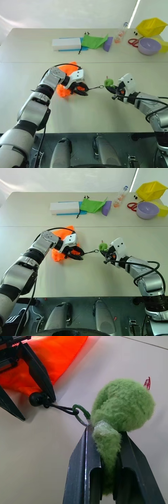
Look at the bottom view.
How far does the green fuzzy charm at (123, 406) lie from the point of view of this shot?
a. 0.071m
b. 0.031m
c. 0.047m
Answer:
a.
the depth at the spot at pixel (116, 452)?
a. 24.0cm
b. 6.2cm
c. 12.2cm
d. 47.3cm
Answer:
b.
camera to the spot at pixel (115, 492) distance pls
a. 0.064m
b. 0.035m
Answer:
a.
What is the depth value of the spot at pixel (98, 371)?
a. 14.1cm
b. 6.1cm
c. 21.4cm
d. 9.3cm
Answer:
c.
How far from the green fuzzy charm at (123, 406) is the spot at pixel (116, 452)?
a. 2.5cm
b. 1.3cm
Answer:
a.
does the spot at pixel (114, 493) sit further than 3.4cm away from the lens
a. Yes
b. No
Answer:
a.
